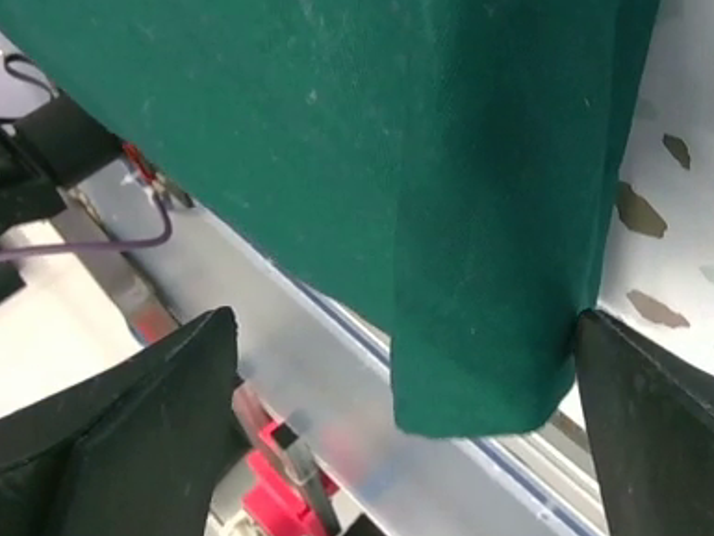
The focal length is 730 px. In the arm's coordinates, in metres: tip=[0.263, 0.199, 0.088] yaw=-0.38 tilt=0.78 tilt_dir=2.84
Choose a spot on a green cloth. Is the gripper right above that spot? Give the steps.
Green cloth: at (357, 0)
Going straight down, the gripper lands at: (436, 293)
Offset right in the image ≈ -0.045 m
Offset up in the image ≈ 0.038 m
Image right, in the arm's axes = (cos(yaw), sin(yaw)) = (cos(-0.38), sin(-0.38)) = (0.929, -0.371)
Image up, in the arm's axes = (-sin(yaw), cos(yaw)) = (0.371, 0.929)
Move = offset right · image right + offset up · image up = -0.045 · (0.929, -0.371) + 0.038 · (0.371, 0.929) = (-0.028, 0.052) m
Target = tip + move = (0.263, 0.199) + (-0.028, 0.052) = (0.235, 0.251) m
Length of the move = √((-0.028)² + 0.052²) = 0.059 m
Lined up (within 0.02 m)? 0.059 ≥ 0.02, so no
